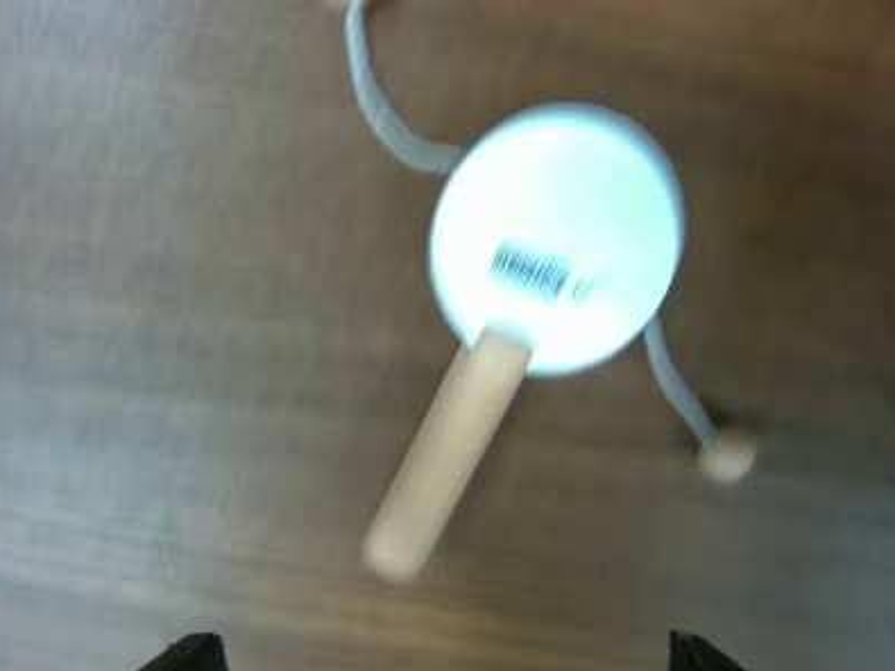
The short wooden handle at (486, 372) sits 5.9 in from the camera.
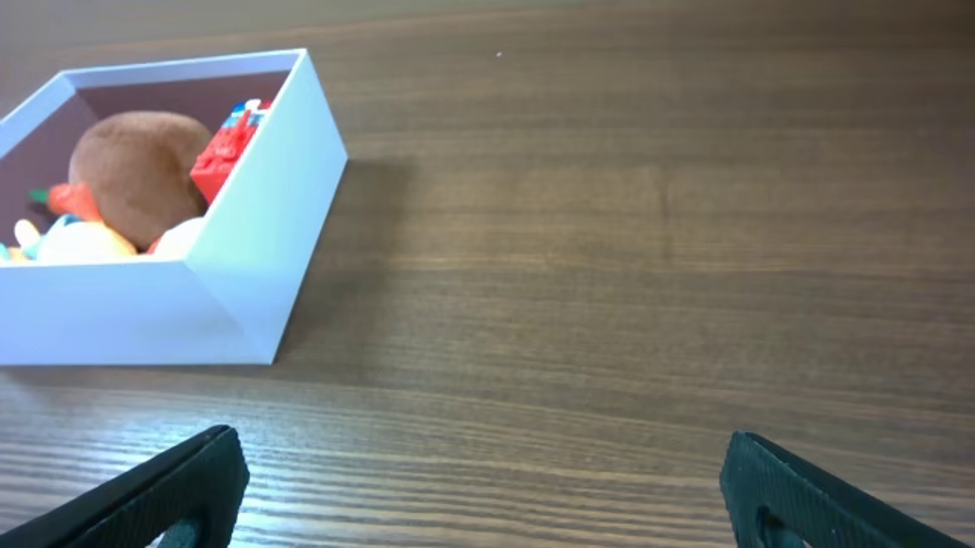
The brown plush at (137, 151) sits 11.4 in from the camera.
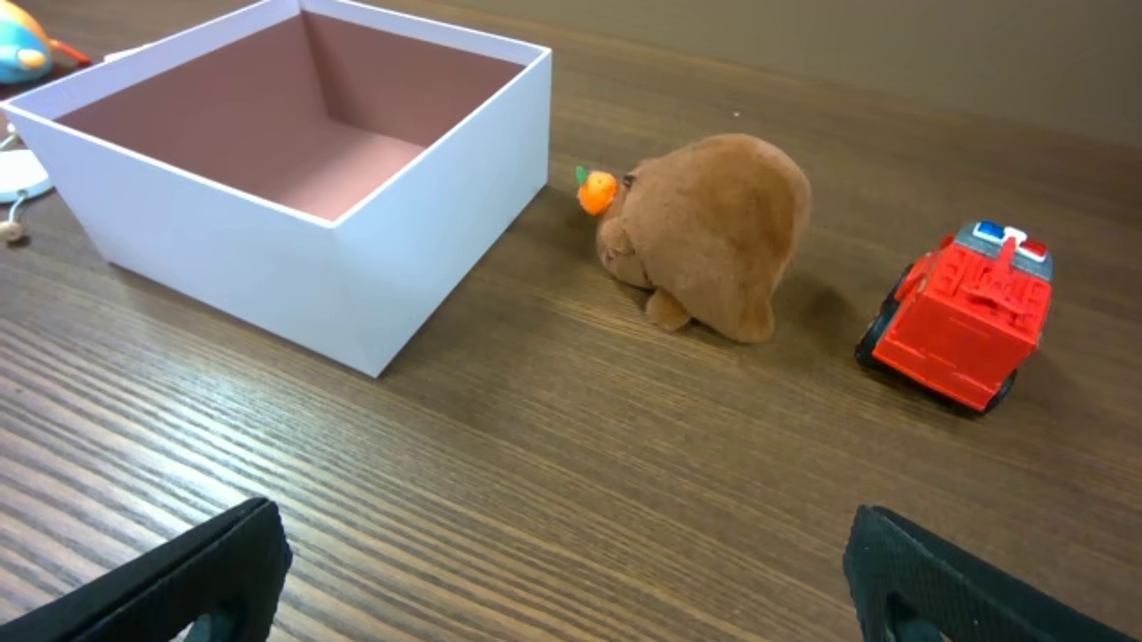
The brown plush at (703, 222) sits 10.5 in from the camera.
